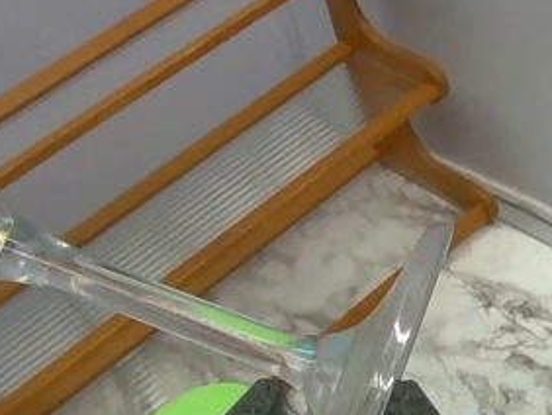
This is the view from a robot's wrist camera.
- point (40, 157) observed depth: 56.1 centimeters
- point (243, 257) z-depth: 82.8 centimeters
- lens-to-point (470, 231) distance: 76.2 centimeters
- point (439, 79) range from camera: 69.6 centimeters
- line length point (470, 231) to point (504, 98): 13.4 centimeters
